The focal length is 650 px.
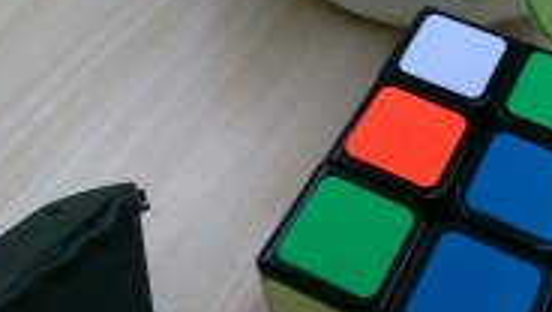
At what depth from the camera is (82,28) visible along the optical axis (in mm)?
196

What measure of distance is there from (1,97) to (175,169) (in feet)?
0.169

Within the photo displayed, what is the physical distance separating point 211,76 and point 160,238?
49mm

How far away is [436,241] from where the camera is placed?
0.087 m

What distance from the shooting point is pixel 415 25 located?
0.111 meters

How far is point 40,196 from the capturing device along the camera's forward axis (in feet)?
0.545

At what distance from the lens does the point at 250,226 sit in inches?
6.14

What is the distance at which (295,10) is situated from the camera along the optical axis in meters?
0.194

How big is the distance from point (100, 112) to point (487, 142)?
0.113 m

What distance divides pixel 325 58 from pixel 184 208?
0.058m

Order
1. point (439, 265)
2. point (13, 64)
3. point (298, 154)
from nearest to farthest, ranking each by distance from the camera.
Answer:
1. point (439, 265)
2. point (298, 154)
3. point (13, 64)

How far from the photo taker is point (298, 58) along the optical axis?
0.184 meters

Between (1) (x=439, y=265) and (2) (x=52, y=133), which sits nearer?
(1) (x=439, y=265)

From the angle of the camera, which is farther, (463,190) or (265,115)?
(265,115)

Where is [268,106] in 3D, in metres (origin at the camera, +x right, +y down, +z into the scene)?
(-0.001, -0.013, 0.175)

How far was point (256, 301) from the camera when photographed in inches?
5.72

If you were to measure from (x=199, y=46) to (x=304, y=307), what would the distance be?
0.113m

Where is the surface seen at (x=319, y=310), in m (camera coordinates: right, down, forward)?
(0.006, 0.021, 0.089)

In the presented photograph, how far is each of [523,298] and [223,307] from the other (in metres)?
0.079

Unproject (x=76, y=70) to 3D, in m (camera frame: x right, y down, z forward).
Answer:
(-0.052, -0.023, 0.187)

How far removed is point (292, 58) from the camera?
0.604ft

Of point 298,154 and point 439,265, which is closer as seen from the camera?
point 439,265

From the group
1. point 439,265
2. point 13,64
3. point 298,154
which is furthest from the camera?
point 13,64
